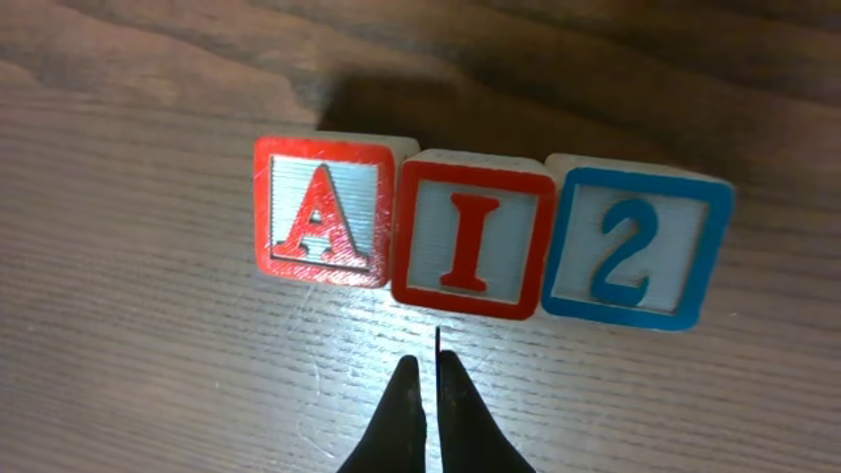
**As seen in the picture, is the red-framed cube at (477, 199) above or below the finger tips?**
Above

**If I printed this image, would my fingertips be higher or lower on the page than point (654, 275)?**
Lower

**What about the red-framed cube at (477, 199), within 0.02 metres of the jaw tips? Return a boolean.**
False

